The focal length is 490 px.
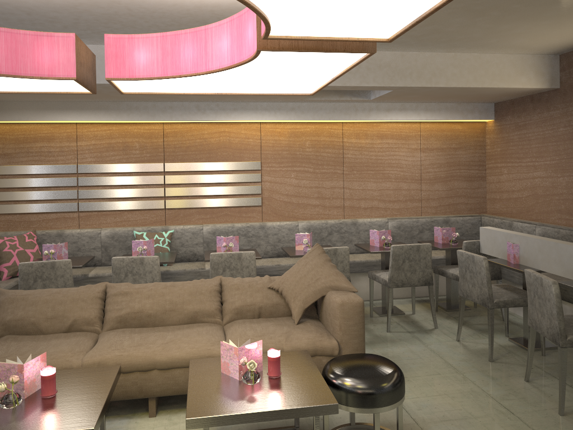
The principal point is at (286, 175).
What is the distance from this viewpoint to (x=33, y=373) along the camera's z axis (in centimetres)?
232

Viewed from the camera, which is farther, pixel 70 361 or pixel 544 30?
pixel 544 30

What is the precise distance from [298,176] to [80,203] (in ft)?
7.86

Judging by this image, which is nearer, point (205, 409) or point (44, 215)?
point (205, 409)

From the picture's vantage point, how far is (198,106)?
532 cm

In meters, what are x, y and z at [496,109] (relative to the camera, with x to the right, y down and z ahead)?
(2.49, -0.79, 5.86)

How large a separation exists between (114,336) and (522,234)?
3110 mm

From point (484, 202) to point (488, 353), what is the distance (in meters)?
2.67

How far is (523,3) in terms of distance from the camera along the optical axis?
325 cm

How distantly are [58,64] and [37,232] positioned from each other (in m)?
3.26

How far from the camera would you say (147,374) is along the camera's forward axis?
2856mm

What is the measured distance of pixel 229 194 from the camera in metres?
5.55

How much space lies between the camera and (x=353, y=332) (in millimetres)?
3060

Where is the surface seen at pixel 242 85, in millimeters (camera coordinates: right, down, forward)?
(-246, -498, 2735)

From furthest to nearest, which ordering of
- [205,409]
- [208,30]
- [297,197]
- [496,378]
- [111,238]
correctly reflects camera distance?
[297,197]
[111,238]
[496,378]
[208,30]
[205,409]

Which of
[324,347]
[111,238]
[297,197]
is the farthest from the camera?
[297,197]

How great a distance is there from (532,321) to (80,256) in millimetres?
3818

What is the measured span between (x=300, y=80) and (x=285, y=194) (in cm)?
316

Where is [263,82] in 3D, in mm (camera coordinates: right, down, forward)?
(-124, -499, 2641)

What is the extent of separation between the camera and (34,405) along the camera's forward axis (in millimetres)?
2204

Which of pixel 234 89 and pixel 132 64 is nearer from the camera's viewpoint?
pixel 132 64

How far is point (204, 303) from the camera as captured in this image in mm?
3398

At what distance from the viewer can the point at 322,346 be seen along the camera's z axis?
3028 millimetres
